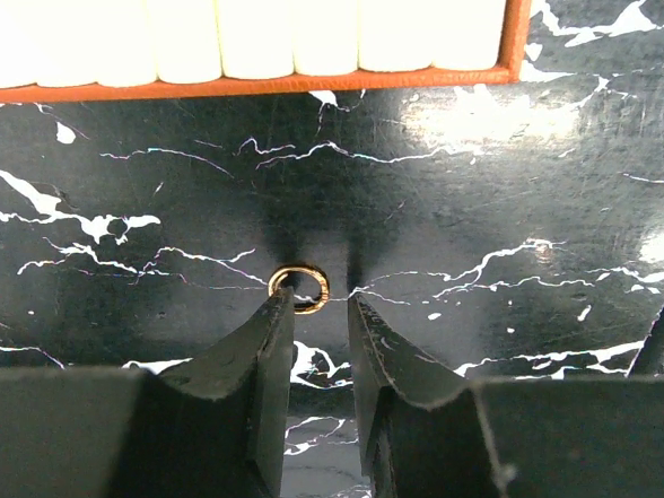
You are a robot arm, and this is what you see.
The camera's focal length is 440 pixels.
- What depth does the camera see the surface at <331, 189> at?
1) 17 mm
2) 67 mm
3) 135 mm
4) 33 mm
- 3)
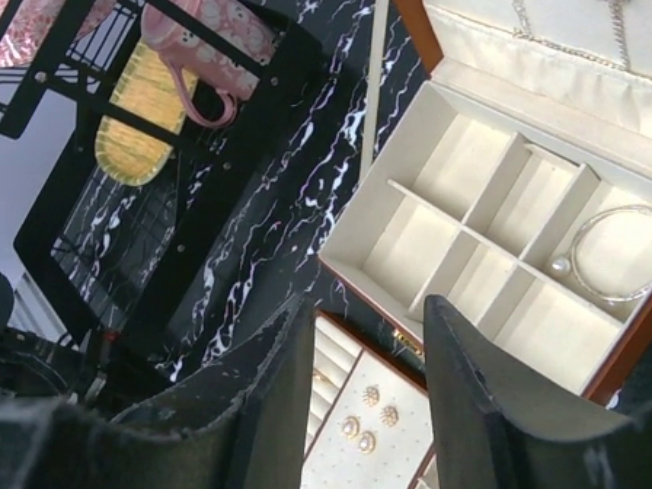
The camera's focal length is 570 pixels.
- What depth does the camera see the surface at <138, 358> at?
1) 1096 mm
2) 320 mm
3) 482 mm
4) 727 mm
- 3)
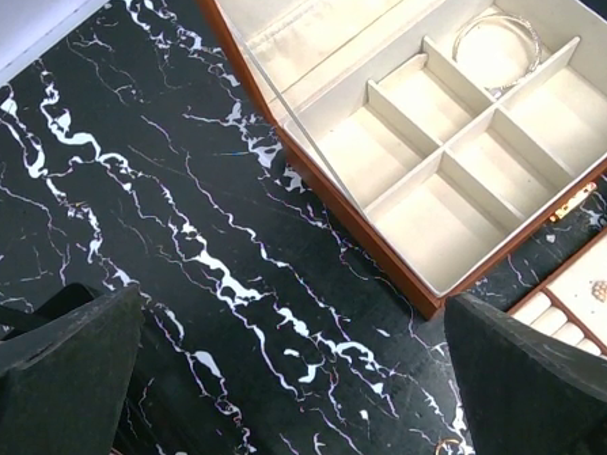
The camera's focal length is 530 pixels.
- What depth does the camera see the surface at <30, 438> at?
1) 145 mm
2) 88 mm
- 2)
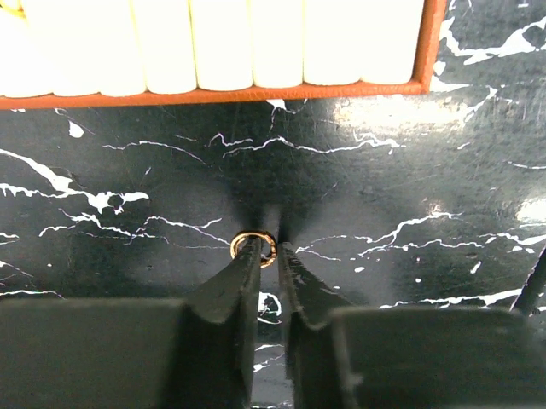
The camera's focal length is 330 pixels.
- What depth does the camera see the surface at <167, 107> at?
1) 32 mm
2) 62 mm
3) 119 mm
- 3)
